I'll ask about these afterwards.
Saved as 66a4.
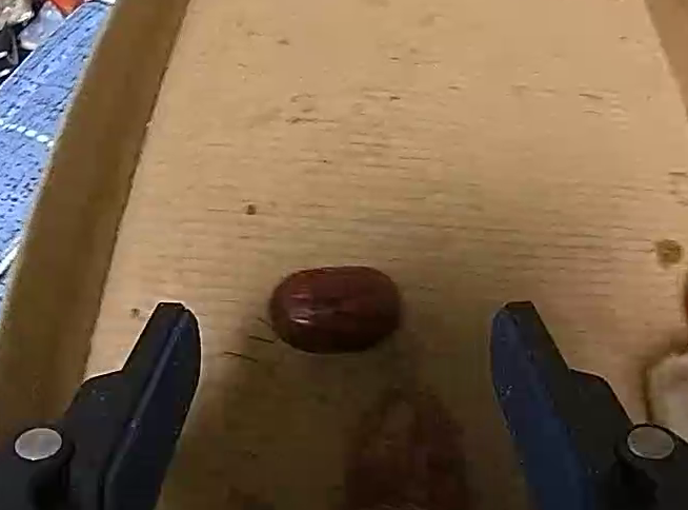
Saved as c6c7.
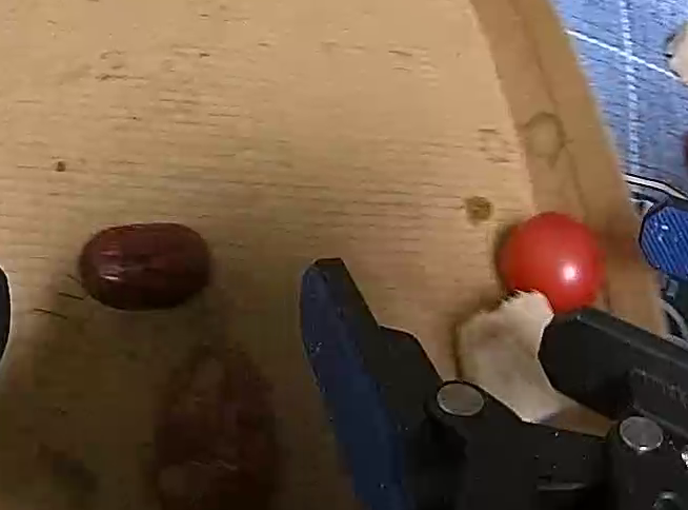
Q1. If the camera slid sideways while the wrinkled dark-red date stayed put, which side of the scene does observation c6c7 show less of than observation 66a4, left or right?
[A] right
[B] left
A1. [B]

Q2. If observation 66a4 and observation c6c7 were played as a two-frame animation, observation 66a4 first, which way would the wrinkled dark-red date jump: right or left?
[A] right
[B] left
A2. [B]

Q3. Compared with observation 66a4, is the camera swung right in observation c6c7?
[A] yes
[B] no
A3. [A]

